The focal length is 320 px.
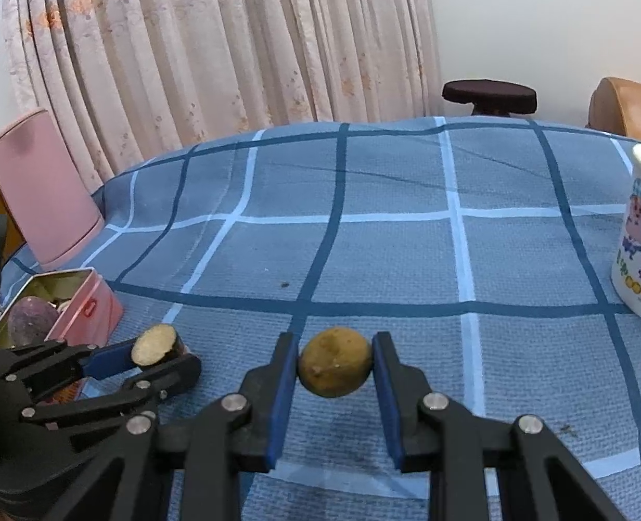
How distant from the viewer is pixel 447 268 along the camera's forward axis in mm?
202

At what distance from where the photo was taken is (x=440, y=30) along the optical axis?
177.5 centimetres

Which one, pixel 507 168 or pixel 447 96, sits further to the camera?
pixel 447 96

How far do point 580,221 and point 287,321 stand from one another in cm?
24.9

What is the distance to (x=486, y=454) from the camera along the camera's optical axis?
0.062 m

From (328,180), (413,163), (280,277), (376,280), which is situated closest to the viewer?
(376,280)

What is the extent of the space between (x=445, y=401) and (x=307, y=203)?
0.804 feet

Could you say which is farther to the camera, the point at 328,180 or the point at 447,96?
the point at 447,96

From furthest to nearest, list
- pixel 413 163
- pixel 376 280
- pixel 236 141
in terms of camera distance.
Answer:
pixel 236 141
pixel 413 163
pixel 376 280

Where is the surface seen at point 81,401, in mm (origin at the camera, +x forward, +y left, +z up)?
(99, 104, -60)

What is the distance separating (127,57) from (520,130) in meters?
1.144

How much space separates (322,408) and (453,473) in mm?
104

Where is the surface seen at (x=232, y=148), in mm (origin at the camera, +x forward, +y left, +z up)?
(355, 105, 133)

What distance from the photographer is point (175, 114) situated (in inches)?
38.69

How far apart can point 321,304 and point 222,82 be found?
1177 millimetres

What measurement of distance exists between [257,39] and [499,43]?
169.8cm

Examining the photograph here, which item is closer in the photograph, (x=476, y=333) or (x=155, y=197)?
(x=476, y=333)

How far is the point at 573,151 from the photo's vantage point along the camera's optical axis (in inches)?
8.65

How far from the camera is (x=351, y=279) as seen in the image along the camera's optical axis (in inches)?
8.49

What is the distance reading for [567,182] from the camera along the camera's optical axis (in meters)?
0.216

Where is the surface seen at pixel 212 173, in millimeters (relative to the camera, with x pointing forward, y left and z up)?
(356, 130, 103)

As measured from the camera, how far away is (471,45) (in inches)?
67.66

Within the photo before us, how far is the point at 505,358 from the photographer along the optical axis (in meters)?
0.140
